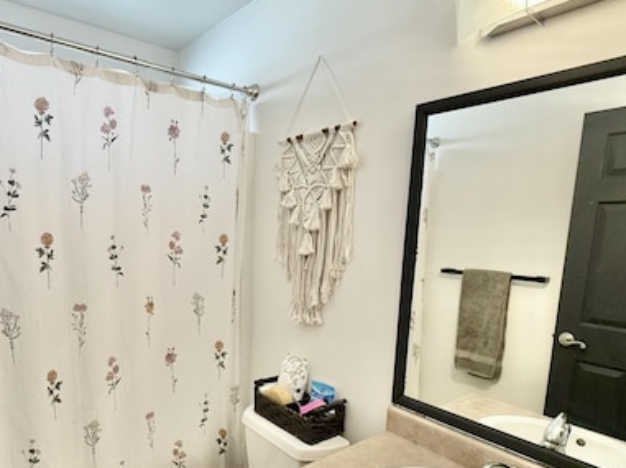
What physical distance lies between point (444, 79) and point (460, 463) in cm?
107

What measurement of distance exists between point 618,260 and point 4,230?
66.5 inches

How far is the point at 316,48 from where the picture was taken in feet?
5.30

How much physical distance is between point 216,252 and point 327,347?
2.07 feet

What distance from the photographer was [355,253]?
146 centimetres

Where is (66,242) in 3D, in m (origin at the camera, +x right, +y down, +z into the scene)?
(-0.88, 0.03, 1.38)

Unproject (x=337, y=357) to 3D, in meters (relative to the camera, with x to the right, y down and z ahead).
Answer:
(0.08, 0.46, 1.50)

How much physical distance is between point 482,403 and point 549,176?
2.00ft

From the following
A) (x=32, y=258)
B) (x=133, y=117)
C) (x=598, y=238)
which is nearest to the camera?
(x=598, y=238)

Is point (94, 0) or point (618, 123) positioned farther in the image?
point (94, 0)

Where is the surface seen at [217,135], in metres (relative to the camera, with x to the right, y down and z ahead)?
(-0.41, -0.39, 1.77)

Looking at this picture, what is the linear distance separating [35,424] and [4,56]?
1.23 m

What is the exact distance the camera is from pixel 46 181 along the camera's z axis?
134 cm

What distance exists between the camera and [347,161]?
146cm

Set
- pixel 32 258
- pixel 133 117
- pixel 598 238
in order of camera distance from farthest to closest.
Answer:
pixel 133 117
pixel 32 258
pixel 598 238

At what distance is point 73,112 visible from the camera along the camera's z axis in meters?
1.41

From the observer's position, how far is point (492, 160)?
122 centimetres

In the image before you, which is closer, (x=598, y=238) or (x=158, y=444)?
(x=598, y=238)

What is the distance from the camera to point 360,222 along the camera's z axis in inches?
57.3

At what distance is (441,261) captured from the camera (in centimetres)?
128

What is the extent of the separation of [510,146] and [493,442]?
30.4 inches

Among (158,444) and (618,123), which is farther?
(158,444)

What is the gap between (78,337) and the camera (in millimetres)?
1394
